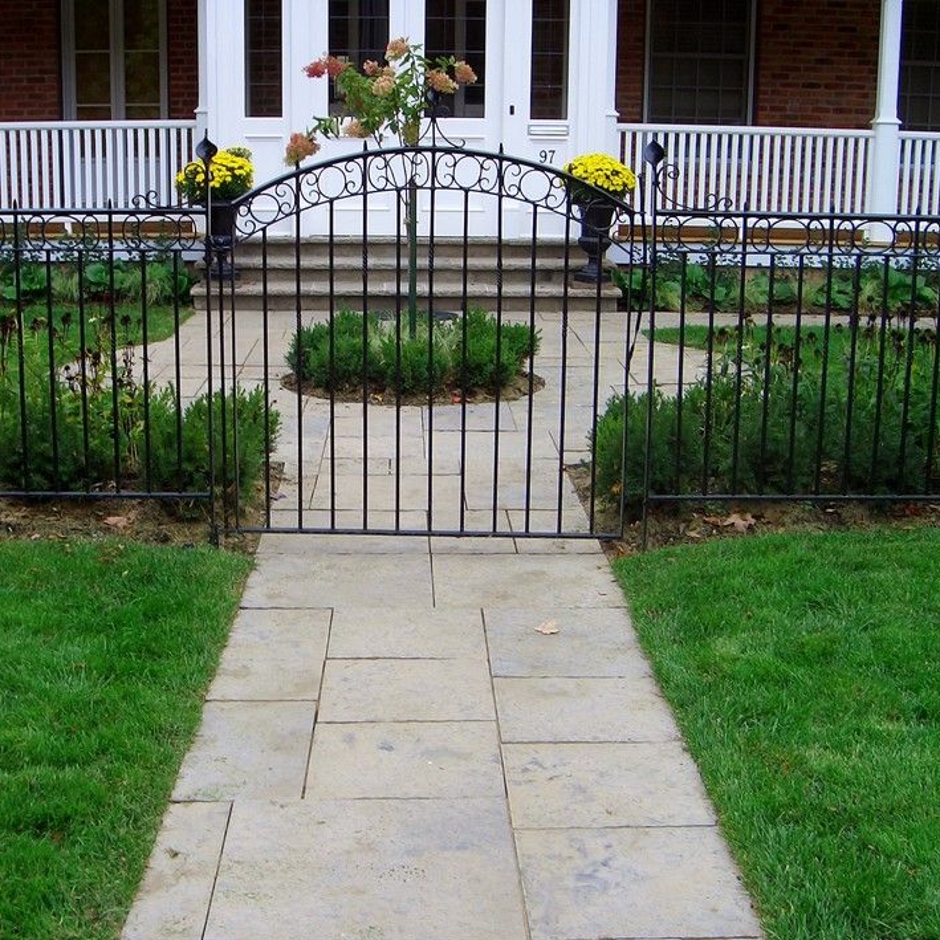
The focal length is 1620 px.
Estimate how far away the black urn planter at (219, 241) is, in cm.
640.6
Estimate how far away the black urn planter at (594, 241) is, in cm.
650.0
